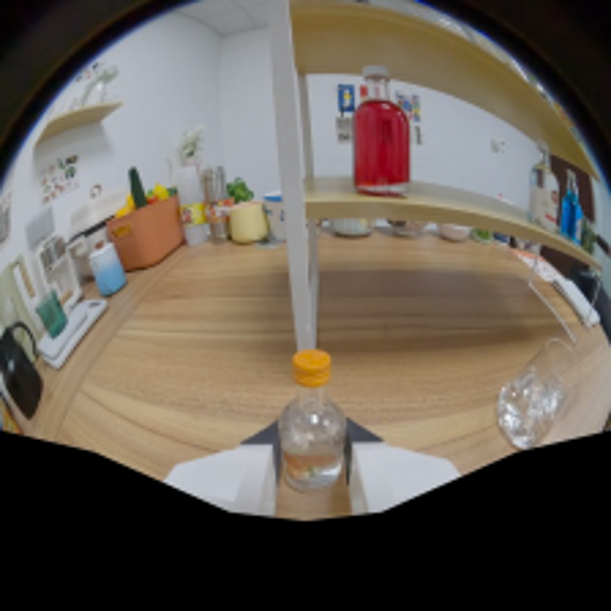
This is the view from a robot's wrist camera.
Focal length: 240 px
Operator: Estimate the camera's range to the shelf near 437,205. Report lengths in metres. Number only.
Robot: 0.12
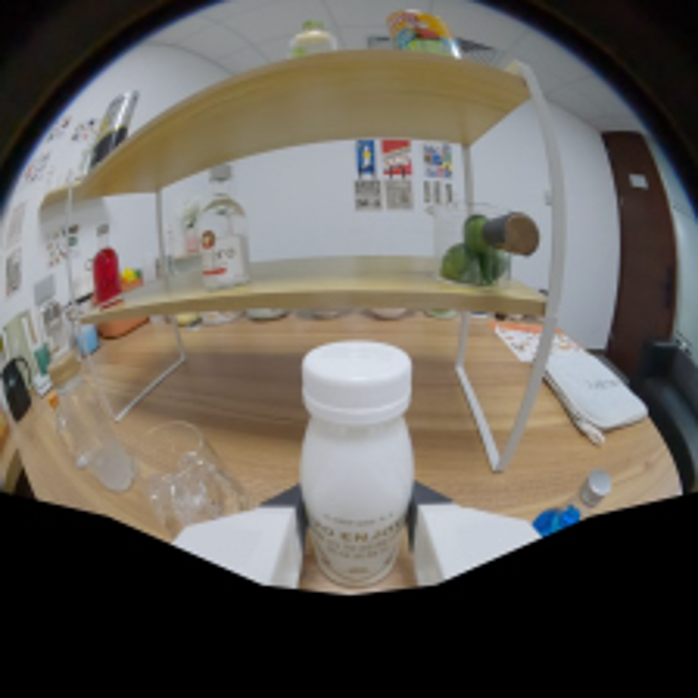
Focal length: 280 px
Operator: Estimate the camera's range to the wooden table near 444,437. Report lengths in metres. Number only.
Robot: 0.26
